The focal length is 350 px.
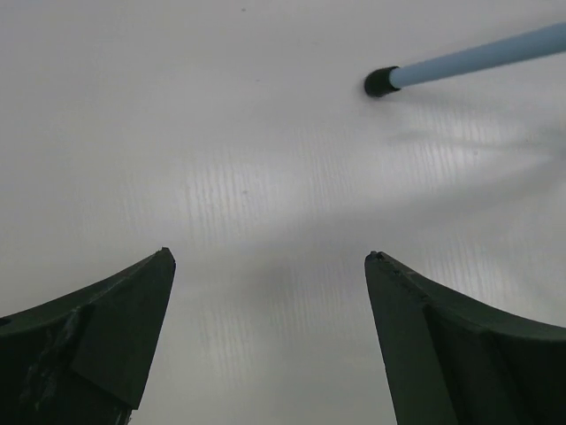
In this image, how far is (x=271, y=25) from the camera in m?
0.26

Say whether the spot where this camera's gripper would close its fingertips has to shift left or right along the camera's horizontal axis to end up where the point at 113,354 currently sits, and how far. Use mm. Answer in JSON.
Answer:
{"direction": "left", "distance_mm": 42}

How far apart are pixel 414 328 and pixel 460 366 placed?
25mm

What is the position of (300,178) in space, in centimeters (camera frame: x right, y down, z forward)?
(1.1, -2.9, 26.3)

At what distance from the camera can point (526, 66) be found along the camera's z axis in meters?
0.26

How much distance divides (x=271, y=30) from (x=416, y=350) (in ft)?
0.82

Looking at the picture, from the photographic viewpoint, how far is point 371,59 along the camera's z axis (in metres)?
0.26

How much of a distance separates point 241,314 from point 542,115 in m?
0.28

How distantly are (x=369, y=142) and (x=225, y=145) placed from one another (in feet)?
0.36

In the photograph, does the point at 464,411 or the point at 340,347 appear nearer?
the point at 464,411

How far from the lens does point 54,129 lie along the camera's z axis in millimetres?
261

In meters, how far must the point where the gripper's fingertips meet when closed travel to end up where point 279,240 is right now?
0.11

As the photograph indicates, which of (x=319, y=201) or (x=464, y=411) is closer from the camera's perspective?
(x=464, y=411)

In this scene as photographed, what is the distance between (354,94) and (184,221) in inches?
6.35

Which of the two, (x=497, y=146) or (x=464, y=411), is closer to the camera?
(x=464, y=411)

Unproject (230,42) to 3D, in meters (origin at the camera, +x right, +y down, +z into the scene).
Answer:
(-0.042, -0.132, 0.262)

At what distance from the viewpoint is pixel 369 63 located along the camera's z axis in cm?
26.3

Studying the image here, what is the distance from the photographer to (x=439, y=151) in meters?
0.26

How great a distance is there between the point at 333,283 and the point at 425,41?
19.9cm

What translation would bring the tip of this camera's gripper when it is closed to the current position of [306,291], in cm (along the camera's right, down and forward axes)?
(2.2, 3.8, 11.4)

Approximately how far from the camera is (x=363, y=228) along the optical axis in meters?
0.26

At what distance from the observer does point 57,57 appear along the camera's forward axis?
261 millimetres

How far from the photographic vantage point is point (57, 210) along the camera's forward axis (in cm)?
26.1

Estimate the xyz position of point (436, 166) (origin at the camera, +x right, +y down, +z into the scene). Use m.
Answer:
(0.116, -0.038, 0.264)

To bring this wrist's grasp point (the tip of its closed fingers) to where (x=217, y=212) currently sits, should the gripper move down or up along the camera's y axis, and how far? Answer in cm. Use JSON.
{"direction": "up", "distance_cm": 2.2}
